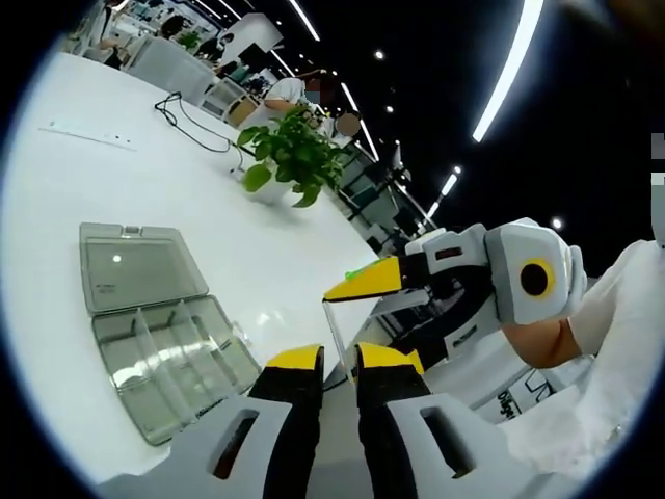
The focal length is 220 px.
<question>From where the camera stands, is the spot at pixel column 232, row 140 or the spot at pixel column 475, row 102 closer? Reply in plain English.</question>
<answer>The spot at pixel column 232, row 140, by the look of it.</answer>
<question>What's the distance to the spot at pixel column 191, row 369 from the camera position? Answer in a sentence.</question>
<answer>It's roughly 17.3 cm from the lens.</answer>
<question>Give the depth of the spot at pixel column 166, row 360 relative to the camera. Tell me briefly.</question>
<answer>Depth: 15.5 cm.</answer>
